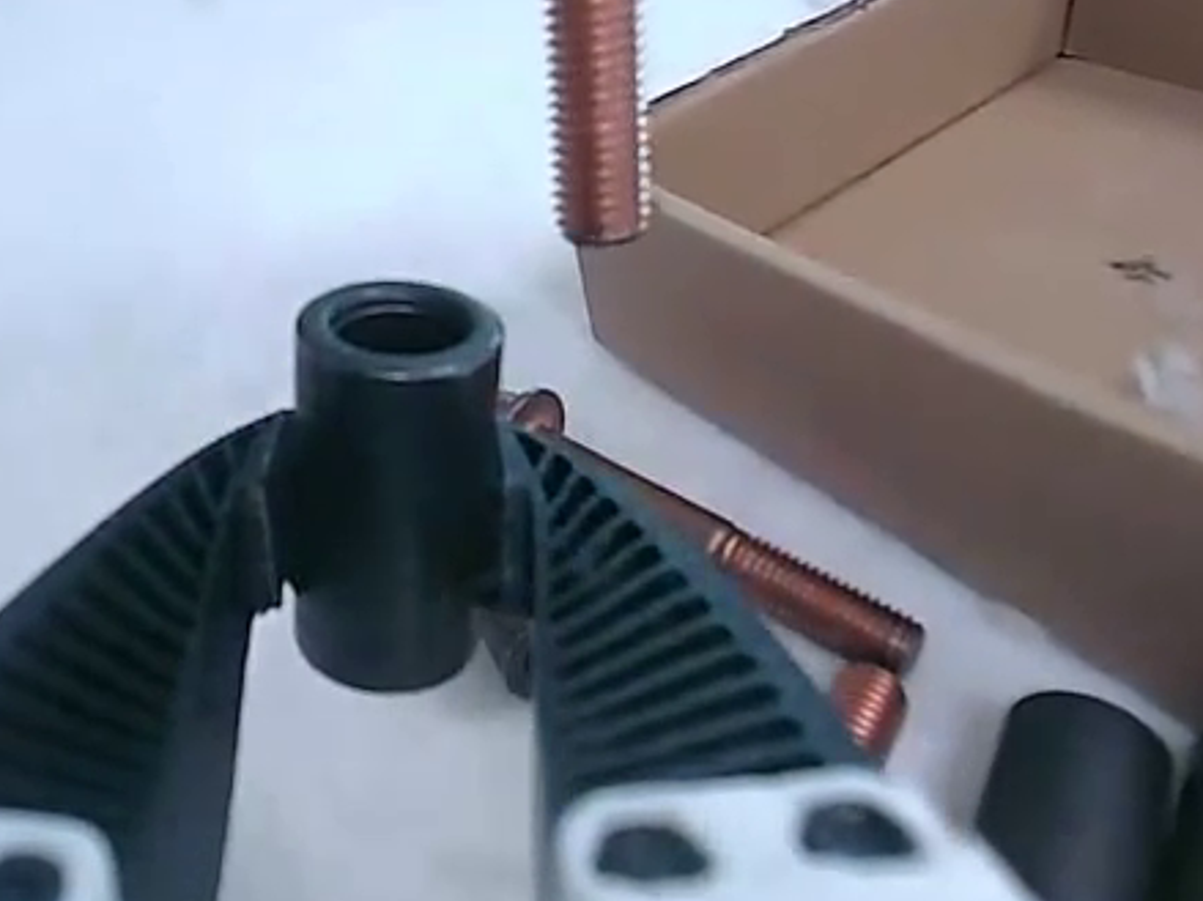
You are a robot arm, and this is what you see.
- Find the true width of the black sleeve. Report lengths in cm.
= 2.0
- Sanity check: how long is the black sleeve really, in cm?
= 4.0
